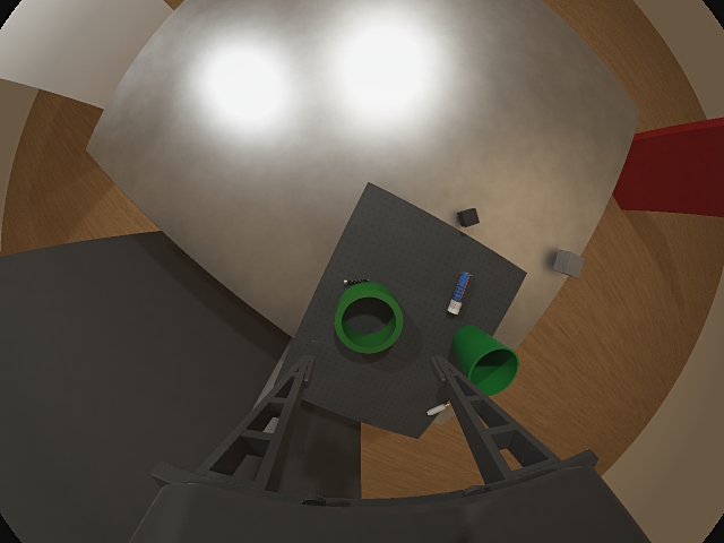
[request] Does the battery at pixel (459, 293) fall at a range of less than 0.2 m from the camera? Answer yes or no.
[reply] no
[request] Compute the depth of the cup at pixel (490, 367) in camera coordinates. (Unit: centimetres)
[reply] 37.6 cm
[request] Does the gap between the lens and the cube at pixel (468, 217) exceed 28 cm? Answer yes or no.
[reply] yes
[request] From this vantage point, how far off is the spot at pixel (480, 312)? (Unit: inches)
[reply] 16.5 in
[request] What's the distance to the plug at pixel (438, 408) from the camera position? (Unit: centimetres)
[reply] 44.6 cm
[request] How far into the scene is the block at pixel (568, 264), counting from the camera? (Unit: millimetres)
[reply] 369 mm
